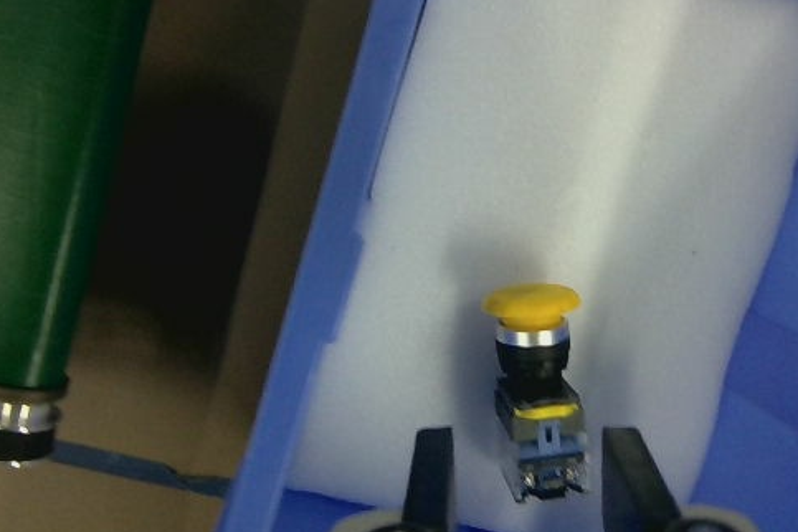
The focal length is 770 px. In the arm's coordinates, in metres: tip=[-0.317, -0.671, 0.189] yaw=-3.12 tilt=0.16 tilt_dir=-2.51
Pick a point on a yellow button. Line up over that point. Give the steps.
Yellow button: at (524, 306)
Going straight down, the gripper lands at: (450, 330)
Offset right in the image ≈ 0.025 m
Offset up in the image ≈ 0.014 m
Image right, in the arm's axes = (cos(yaw), sin(yaw)) = (cos(-3.12), sin(-3.12)) = (-1.000, -0.022)
Image up, in the arm's axes = (-sin(yaw), cos(yaw)) = (0.022, -1.000)
Move = offset right · image right + offset up · image up = 0.025 · (-1.000, -0.022) + 0.014 · (0.022, -1.000) = (-0.025, -0.015) m
New position = tip + move = (-0.317, -0.671) + (-0.025, -0.015) = (-0.342, -0.686) m
Distance to move = √((-0.025)² + (-0.015)²) = 0.029 m
Lined up already (within 0.02 m)? 0.029 ≥ 0.02, so no
